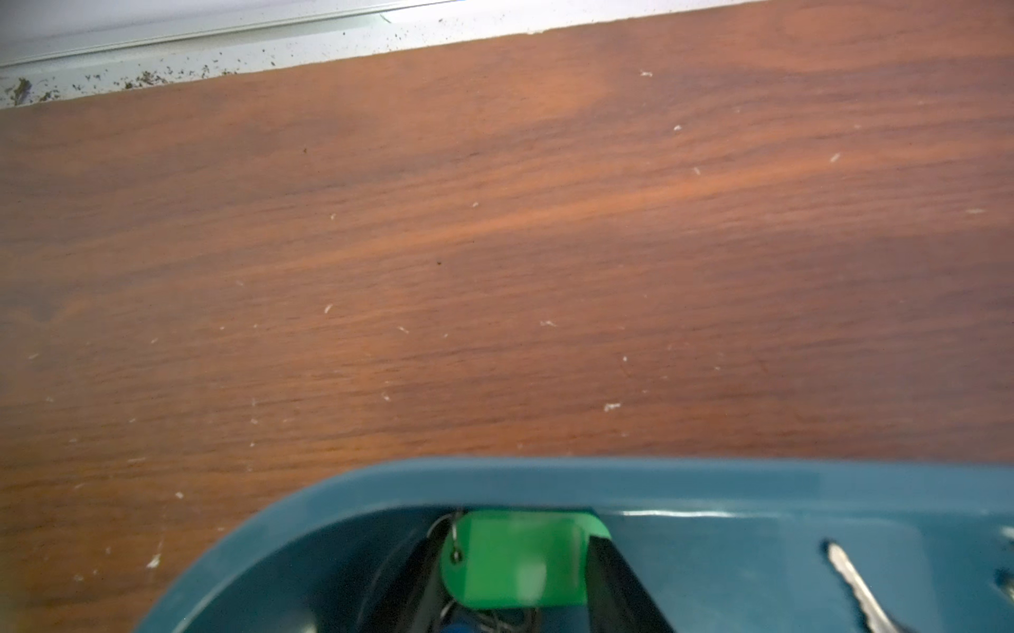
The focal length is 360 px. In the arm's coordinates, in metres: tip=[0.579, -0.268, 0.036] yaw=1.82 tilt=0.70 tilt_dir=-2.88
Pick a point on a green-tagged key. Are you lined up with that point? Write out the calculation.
Green-tagged key: pixel (515, 559)
Where the gripper would land if it went straight down: (508, 543)
Gap right in the image ≈ 0.001 m
Gap up in the image ≈ 0.001 m
Image right, in the arm's axes = (cos(yaw), sin(yaw)) = (cos(1.82), sin(1.82)) = (-0.247, 0.969)
Image up, in the arm's axes = (-sin(yaw), cos(yaw)) = (-0.969, -0.247)
Move = gap right × image right + gap up × image up = 0.001 × (-0.247, 0.969) + 0.001 × (-0.969, -0.247) = (-0.001, 0.001) m
Target = tip + move = (0.579, -0.268) + (-0.001, 0.001) = (0.578, -0.267) m
Length of the move = √((-0.001)² + 0.001²) = 0.001 m
Lined up (within 0.02 m)? 0.001 < 0.02, so yes
